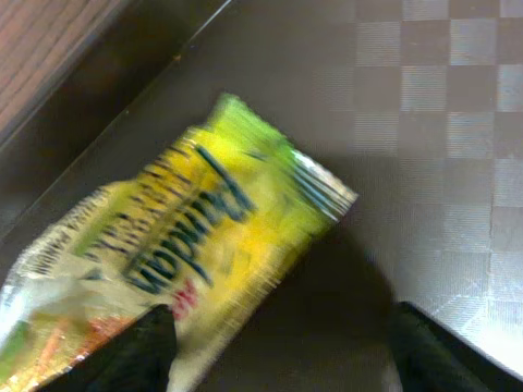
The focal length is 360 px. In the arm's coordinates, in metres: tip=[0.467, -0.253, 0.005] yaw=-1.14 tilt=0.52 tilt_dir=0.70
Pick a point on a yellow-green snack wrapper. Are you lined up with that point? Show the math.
Yellow-green snack wrapper: at (185, 237)
Spot straight below the gripper: (279, 314)
Offset right in the image ~ -0.024 m
Offset up in the image ~ 0.023 m
Image right, in the arm's axes = (cos(yaw), sin(yaw)) = (cos(-1.14), sin(-1.14)) = (0.418, -0.909)
Image up, in the arm's axes = (-sin(yaw), cos(yaw)) = (0.909, 0.418)
Move = offset right * image right + offset up * image up = -0.024 * (0.418, -0.909) + 0.023 * (0.909, 0.418) = (0.011, 0.031) m
Target = tip + move = (0.467, -0.253) + (0.011, 0.031) = (0.478, -0.222) m
Distance to move = sqrt(0.011**2 + 0.031**2) = 0.033 m
Lined up (within 0.02 m)? 0.033 >= 0.02, so no
